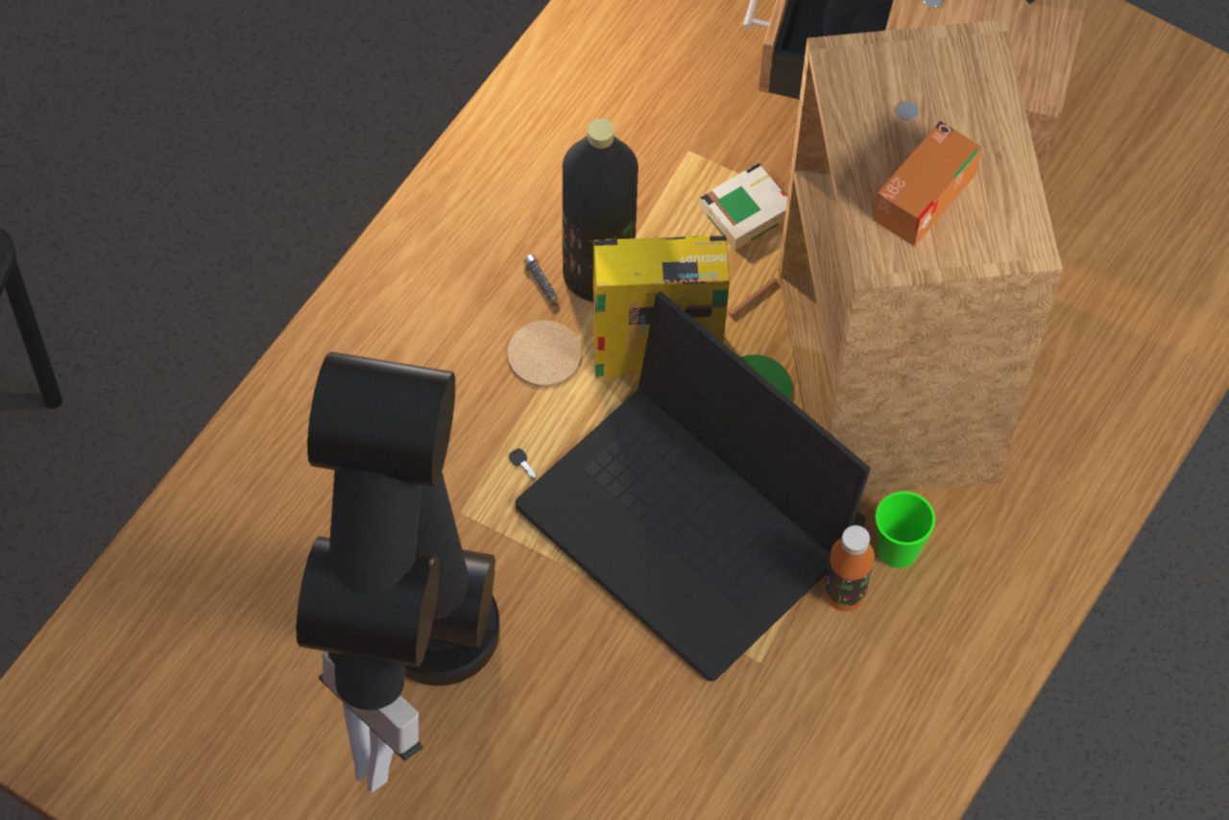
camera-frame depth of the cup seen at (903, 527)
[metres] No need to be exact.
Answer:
Close to 3.3 metres.
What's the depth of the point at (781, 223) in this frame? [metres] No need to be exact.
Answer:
Maybe 3.5 metres.
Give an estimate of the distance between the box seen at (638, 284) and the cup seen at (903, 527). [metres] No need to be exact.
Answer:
I'd say 0.4 metres.
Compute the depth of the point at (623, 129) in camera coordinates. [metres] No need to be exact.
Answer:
About 3.6 metres.
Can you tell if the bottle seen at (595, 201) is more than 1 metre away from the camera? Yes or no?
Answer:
Yes
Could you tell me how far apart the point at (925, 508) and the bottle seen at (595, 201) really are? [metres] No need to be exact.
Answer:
Approximately 0.5 metres.
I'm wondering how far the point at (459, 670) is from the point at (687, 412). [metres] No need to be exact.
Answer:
approx 0.4 metres
